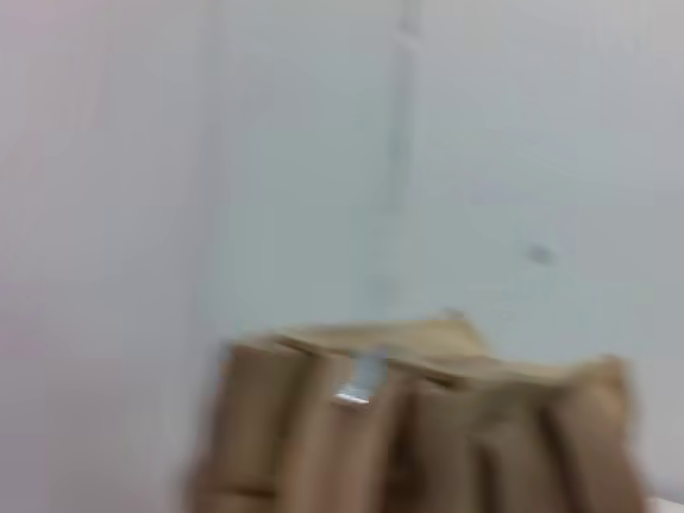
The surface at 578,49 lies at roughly 88.7cm from the camera.
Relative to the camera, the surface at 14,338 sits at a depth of 51.9cm.
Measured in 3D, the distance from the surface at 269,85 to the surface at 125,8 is 20.1cm.
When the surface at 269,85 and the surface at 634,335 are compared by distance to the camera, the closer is the surface at 269,85.
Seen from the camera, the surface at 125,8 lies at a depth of 57.2cm.
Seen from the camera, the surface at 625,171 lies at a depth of 87.7cm.
